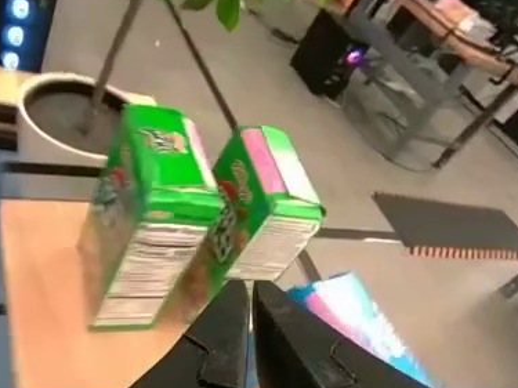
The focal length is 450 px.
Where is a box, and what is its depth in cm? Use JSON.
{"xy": [155, 210], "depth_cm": 20.7}
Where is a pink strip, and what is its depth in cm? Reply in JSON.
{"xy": [253, 136], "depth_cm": 27.1}
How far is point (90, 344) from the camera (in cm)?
27.3
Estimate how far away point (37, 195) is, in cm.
33.8
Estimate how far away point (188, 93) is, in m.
2.636
